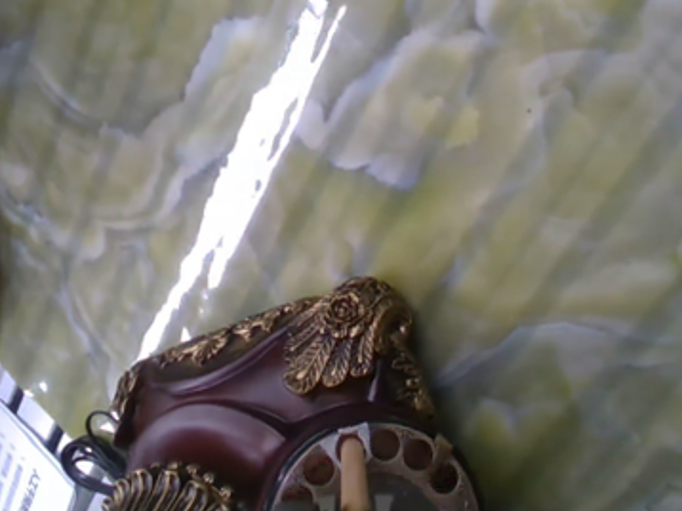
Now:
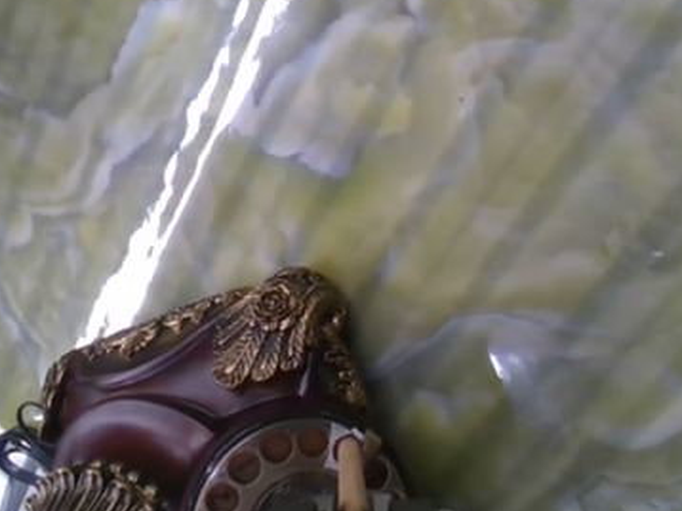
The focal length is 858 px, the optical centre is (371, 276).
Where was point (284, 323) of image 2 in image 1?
[354, 330]
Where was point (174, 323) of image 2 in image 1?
[244, 331]
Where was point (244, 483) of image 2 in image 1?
[318, 484]
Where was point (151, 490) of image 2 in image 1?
[227, 492]
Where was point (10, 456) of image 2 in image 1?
[77, 464]
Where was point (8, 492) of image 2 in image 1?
[74, 500]
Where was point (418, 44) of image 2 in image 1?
[486, 58]
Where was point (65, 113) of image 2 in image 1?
[139, 130]
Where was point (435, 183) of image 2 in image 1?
[502, 193]
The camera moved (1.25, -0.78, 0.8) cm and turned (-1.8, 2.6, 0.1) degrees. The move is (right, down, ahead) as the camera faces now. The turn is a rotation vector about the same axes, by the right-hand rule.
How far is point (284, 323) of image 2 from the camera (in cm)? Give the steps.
In image 1: (354, 330)
Lens distortion: small
Without the rotation = (354, 330) rotated by (1.8, -2.6, -0.1) degrees = (315, 303)
Shift in x = 315 - 284 = 31 px
Pixels from centre = 315 - 371 = -56 px
Depth = (focal length * move right - pixels from centre * move ahead) / shift = (858 * 1.25 - (-56) * 0.8) / 31 = (1072.5 - (-44.8)) / 31 = 1117.3 / 31 = 36.0 cm
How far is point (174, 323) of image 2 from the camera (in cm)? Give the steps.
In image 1: (244, 331)
Lens distortion: small
Without the rotation = (244, 331) rotated by (1.8, -2.6, -0.1) degrees = (204, 305)
Shift in x = 204 - 174 = 30 px
Pixels from centre = 204 - 371 = -167 px
Depth = (focal length * move right - pixels from centre * move ahead) / shift = (858 * 1.25 - (-167) * 0.8) / 30 = (1072.5 - (-133.6)) / 30 = 1206.1 / 30 = 40.2 cm
